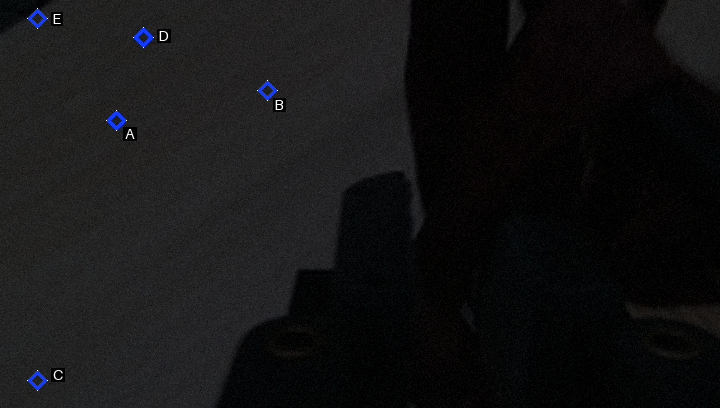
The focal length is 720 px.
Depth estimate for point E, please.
347 mm.
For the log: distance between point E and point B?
125 mm.
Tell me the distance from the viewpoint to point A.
316 mm.
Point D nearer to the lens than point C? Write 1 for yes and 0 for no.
0
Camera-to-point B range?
310 mm.
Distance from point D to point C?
155 mm.
